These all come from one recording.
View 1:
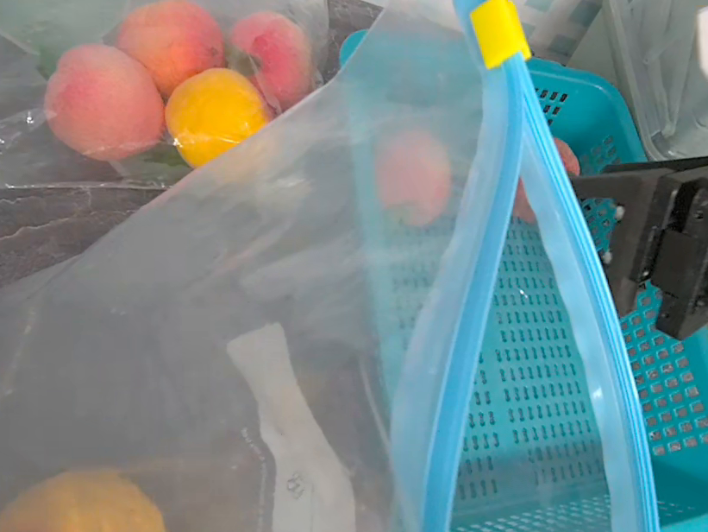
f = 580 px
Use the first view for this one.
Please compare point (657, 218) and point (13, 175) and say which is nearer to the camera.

Point (657, 218) is nearer.

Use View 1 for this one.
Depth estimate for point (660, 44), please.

Point (660, 44) sits about 48.8 centimetres away.

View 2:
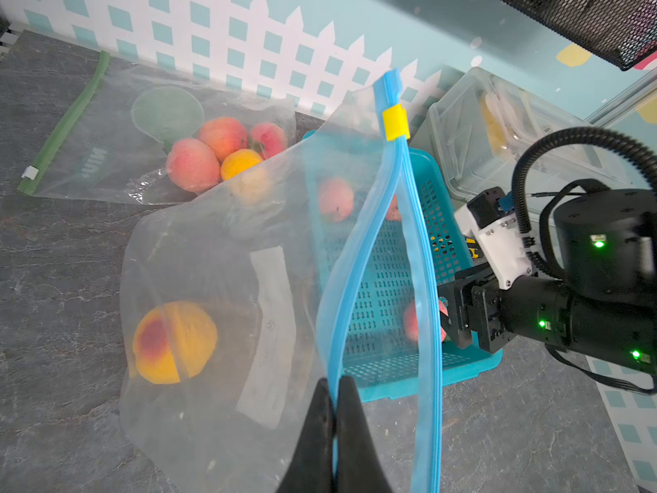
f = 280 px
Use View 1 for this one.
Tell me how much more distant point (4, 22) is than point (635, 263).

by 21.3 centimetres

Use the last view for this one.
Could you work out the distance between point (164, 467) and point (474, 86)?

I get 68.2 centimetres.

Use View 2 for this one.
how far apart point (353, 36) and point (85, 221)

About 50.3 centimetres, straight-line.

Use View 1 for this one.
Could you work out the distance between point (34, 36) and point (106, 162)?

Just about 10.8 centimetres.

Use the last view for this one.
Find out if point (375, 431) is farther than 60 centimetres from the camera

Nope.

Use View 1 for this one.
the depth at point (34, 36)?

Depth: 46.1 centimetres.

